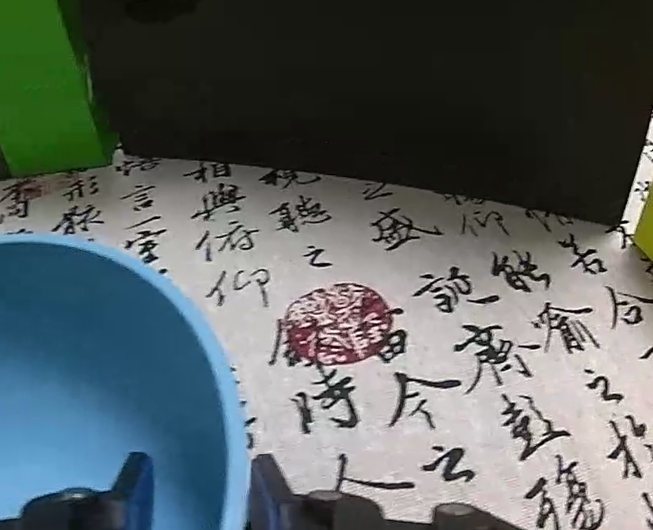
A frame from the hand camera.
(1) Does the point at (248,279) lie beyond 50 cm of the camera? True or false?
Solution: False
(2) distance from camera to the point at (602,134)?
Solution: 22.8 cm
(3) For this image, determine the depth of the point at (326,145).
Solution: 27.7 cm
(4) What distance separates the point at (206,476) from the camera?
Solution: 12.4 cm
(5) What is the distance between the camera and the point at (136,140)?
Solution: 30.1 cm
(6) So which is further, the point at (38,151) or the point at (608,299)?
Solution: The point at (38,151)
